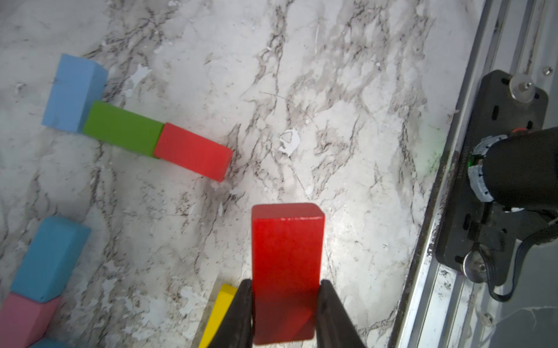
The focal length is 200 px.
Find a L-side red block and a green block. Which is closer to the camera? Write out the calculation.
L-side red block: at (287, 226), depth ≈ 7.5 cm
Green block: at (113, 125), depth ≈ 16.8 cm
Comparison: 7.5 < 16.8
Closer to the camera: L-side red block
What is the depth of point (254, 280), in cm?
7.9
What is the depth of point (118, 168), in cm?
18.2
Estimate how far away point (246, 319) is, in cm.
7.2
